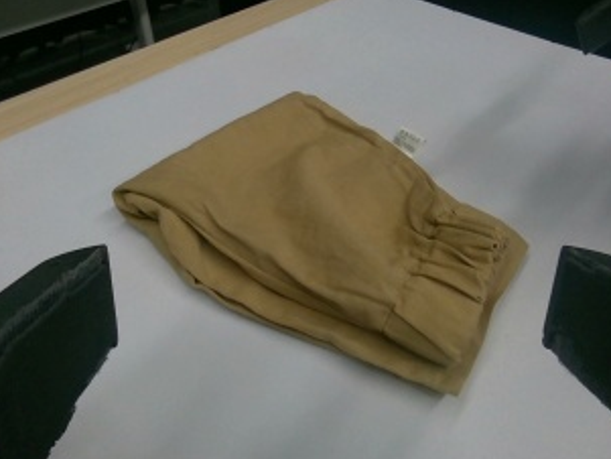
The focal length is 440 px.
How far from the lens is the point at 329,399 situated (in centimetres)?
21.7

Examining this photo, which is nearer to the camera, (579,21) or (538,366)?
(538,366)

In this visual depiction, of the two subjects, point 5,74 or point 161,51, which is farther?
point 5,74

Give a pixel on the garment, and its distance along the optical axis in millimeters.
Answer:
[321, 232], 249 millimeters

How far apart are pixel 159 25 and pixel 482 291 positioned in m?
2.16

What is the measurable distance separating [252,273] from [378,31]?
1.234 feet

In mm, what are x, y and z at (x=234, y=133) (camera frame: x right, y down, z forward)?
(-53, -72, 326)

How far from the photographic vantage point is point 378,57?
0.46 meters

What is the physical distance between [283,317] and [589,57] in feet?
1.50

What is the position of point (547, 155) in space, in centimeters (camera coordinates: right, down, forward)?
(19.4, -6.0, 36.0)

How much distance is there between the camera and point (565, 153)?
0.36m

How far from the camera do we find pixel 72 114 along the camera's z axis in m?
0.37

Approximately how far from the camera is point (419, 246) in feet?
0.83

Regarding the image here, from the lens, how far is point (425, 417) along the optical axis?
8.41 inches

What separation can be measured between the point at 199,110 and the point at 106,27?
6.368 feet

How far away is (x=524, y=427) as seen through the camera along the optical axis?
21.3cm

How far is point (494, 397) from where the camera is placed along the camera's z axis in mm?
222

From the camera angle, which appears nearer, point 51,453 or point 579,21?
point 51,453
